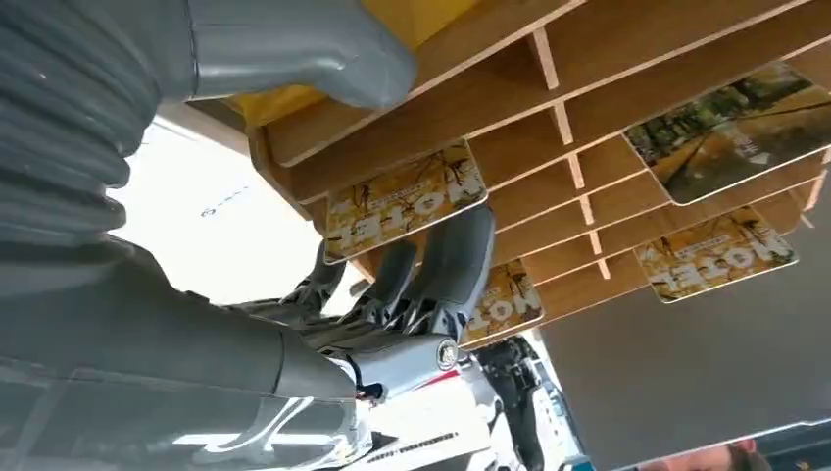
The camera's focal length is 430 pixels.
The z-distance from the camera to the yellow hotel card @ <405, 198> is 142 millimeters.
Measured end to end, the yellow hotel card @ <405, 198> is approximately 57 millimeters.
